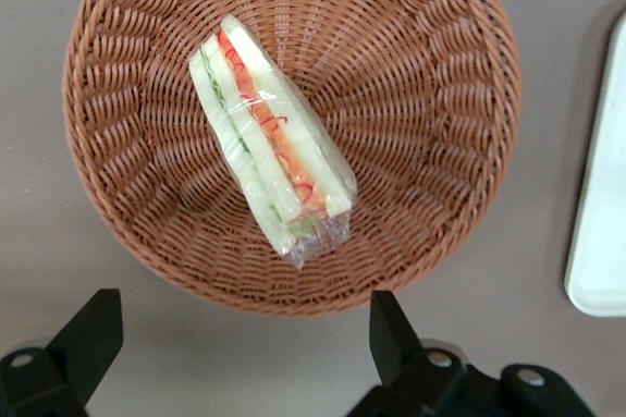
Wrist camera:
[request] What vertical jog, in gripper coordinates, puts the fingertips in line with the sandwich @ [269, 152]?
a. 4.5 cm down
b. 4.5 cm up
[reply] b
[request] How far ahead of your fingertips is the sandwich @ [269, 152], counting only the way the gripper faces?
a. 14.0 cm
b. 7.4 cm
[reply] b
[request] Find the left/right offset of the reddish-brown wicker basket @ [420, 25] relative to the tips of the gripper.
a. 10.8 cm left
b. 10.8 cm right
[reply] b
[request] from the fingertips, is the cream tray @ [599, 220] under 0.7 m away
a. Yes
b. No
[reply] a
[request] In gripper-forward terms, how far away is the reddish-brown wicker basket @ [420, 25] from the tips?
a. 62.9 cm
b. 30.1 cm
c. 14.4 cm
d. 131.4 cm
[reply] c
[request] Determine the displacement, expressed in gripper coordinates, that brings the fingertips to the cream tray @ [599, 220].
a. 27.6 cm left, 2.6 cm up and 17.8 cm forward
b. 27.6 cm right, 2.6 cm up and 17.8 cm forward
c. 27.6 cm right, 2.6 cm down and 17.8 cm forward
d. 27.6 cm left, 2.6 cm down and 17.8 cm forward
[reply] c
